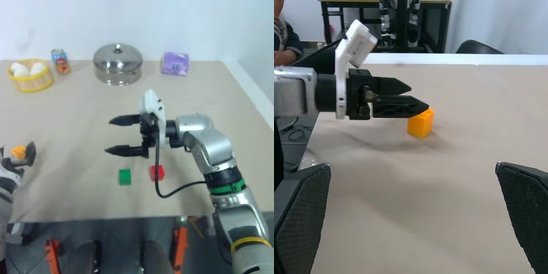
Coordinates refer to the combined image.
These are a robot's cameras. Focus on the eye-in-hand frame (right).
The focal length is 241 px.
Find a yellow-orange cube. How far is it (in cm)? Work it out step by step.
Position in the image: (421, 123)
Opposite edges: (407, 132), (433, 119)
Span in the image = √((433 − 407)² + (132 − 119)²) = 29 px
Physical span ≈ 4.5 cm
Depth = focal length × physical span / span in the image = 241 × 4.5 / 29 = 37.4 cm
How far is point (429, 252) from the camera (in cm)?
22.3
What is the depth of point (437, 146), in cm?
35.7
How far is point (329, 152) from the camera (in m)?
0.342
